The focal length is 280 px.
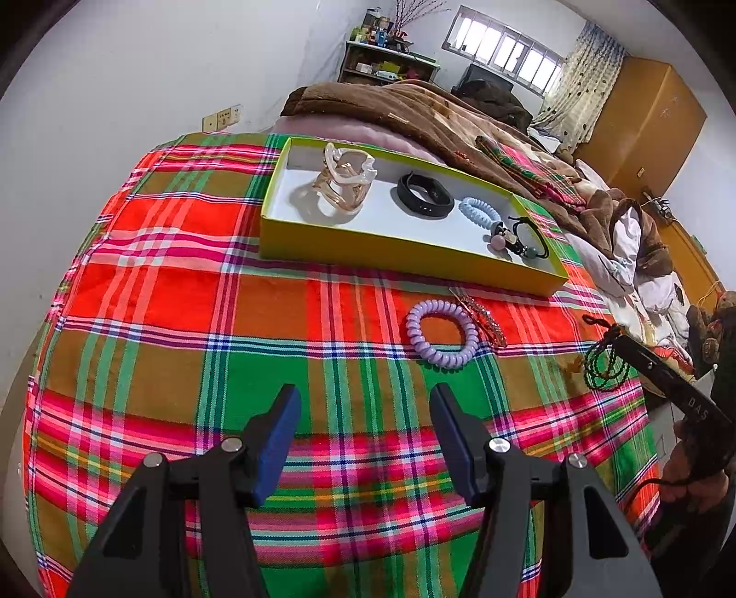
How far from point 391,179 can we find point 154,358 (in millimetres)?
279

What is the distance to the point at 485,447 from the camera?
2.91 inches

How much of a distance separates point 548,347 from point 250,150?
36.2 cm

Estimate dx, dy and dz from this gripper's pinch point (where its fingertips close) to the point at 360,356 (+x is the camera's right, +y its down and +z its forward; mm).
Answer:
(-1, -12, 27)

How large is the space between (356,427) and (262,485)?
0.240 feet

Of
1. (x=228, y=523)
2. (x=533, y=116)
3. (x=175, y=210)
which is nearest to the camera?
(x=228, y=523)

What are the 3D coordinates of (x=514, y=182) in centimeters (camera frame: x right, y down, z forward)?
(35.7, -31.5, 54.5)

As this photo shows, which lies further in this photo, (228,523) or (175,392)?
(175,392)

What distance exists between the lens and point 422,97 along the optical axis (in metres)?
0.651

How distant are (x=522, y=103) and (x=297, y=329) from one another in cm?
279.3

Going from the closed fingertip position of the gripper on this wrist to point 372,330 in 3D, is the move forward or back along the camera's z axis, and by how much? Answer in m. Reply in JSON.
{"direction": "forward", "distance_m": 0.040}

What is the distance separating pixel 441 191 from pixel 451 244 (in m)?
0.069

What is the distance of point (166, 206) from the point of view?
0.180 m

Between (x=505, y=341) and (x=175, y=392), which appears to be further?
(x=505, y=341)

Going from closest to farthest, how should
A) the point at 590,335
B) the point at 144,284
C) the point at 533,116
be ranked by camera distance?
the point at 144,284, the point at 590,335, the point at 533,116

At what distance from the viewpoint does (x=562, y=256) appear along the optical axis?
0.322m

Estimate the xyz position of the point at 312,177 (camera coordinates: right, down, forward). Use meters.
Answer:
(-0.050, -0.137, 0.253)

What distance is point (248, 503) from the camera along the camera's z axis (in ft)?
0.197

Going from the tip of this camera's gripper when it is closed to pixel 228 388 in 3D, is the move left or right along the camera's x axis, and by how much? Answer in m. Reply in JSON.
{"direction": "left", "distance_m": 0.067}

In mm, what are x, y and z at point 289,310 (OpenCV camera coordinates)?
(-44, -4, 162)

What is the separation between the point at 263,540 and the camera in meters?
0.088

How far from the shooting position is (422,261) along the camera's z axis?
19.3 cm

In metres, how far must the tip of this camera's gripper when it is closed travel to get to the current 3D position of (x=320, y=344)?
0.040

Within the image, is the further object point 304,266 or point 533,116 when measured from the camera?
point 533,116

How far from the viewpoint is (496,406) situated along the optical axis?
0.160m

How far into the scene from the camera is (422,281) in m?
0.205

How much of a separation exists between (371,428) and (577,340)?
227 mm
